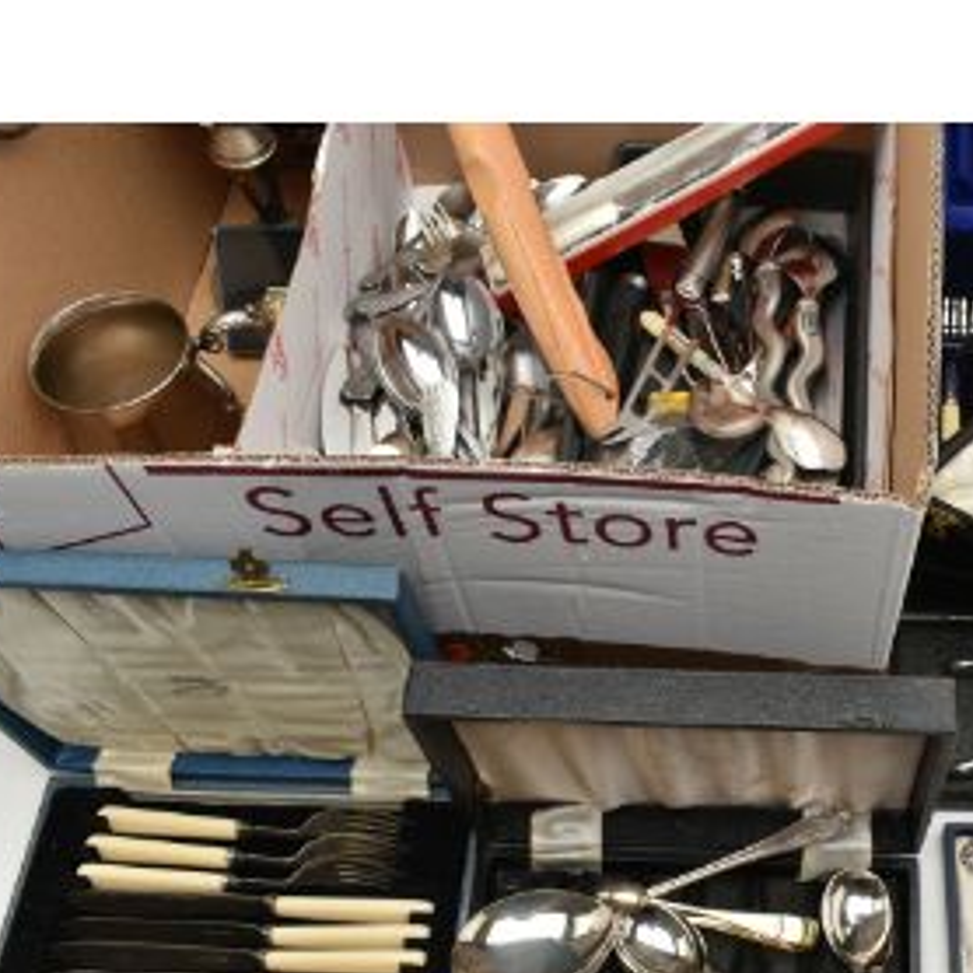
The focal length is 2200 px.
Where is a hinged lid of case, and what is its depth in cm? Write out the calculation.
Pixel: (687, 743)
Edge pixels: (407, 715), (946, 757)
Span in the image = sqrt((946 - 407)**2 + (757 - 715)**2) = 541 px
Physical span ~ 23.4 cm
Depth = focal length * physical span / span in the image = 2200 * 23.4 / 541 = 95.2 cm
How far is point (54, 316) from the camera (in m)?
1.08
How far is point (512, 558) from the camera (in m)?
0.96
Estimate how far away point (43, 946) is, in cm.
101.5
